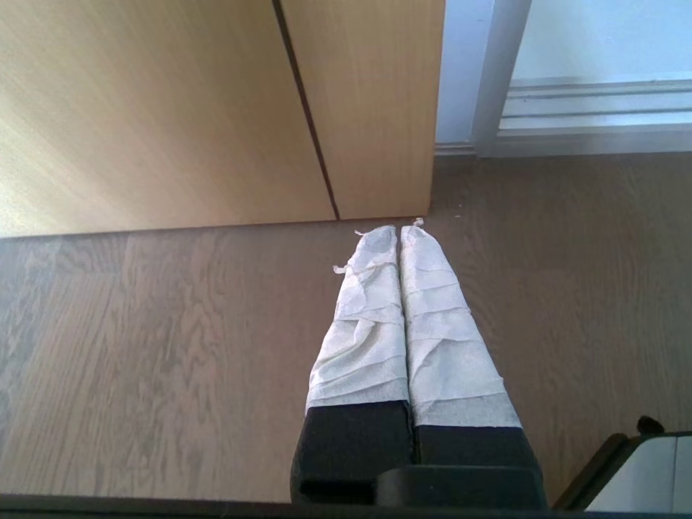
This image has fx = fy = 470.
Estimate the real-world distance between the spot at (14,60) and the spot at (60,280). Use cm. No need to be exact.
47

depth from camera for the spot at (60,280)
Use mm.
849

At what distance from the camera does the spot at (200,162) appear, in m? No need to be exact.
0.66

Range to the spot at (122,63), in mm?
493

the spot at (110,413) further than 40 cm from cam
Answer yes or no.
Yes.

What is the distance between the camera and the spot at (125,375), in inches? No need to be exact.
30

